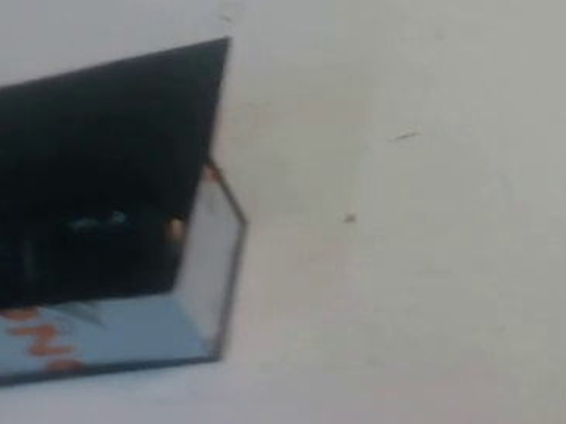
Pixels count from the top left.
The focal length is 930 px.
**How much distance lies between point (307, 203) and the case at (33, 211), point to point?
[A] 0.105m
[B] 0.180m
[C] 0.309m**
A

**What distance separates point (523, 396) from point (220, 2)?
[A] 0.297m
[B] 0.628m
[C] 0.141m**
A

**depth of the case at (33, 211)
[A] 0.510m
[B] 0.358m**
B

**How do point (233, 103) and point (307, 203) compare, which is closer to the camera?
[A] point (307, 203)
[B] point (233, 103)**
A

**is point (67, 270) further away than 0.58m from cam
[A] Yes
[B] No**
B

